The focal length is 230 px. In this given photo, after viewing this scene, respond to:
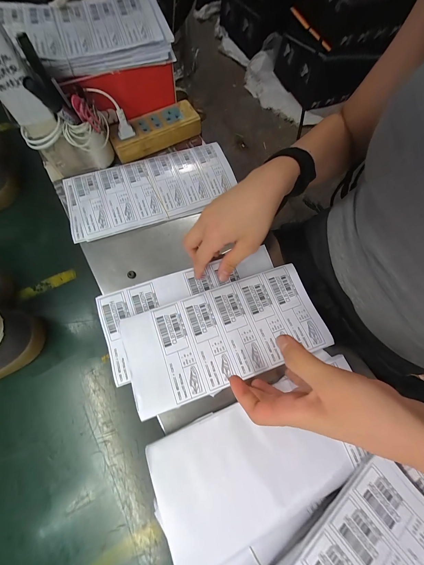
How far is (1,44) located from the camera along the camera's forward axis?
23.2cm

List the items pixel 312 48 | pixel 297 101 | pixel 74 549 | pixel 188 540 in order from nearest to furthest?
pixel 188 540
pixel 74 549
pixel 312 48
pixel 297 101

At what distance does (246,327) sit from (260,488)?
0.534 ft

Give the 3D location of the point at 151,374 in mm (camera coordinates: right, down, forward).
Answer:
(-72, 110, 276)

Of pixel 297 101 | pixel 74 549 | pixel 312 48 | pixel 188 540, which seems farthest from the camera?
pixel 297 101

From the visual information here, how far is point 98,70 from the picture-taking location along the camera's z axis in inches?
12.73

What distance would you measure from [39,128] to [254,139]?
133.9 cm

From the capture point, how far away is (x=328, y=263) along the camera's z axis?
0.303m

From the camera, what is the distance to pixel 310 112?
55.88 inches

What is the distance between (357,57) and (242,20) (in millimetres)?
717

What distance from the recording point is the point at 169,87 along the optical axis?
0.386 metres

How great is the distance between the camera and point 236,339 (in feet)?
0.959

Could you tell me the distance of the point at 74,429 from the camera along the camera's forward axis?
0.970ft

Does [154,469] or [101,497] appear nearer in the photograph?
[154,469]

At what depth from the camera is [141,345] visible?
28.7 cm

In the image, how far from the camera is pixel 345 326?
291mm

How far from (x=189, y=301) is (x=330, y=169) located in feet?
0.927

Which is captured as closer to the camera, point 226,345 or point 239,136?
point 226,345

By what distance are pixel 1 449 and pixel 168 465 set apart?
0.222 metres

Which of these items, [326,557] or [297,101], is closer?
[326,557]

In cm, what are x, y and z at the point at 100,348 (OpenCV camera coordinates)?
(-15.6, 9.3, 32.5)

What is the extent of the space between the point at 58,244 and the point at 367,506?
1.723 ft

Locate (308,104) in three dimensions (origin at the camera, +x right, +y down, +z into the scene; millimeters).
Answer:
(595, -1100, 1425)
